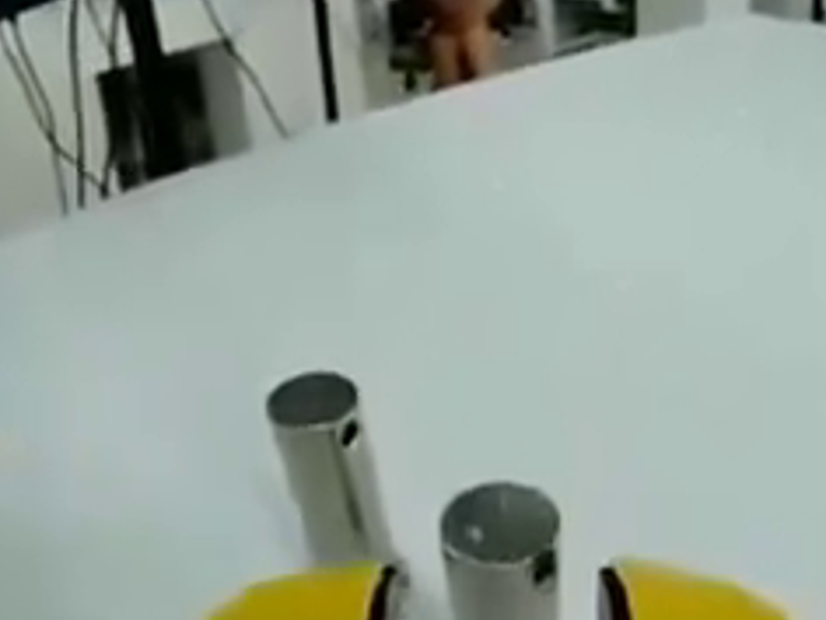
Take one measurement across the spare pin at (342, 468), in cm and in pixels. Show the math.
Physical span ≈ 1.8 cm
Opposite edges: (288, 481), (374, 461)
Span in the image = √((374 - 288)² + (481 - 461)²) = 88 px
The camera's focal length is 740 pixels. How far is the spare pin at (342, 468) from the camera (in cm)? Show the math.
Distance from the camera = focal length × physical span / span in the image = 740 × 1.8 / 88 = 15.1 cm
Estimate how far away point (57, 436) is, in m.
0.23
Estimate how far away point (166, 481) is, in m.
0.21
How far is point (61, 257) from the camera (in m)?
0.37
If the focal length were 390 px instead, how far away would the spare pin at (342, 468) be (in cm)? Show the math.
Distance from the camera = focal length × physical span / span in the image = 390 × 1.8 / 88 = 8.0 cm
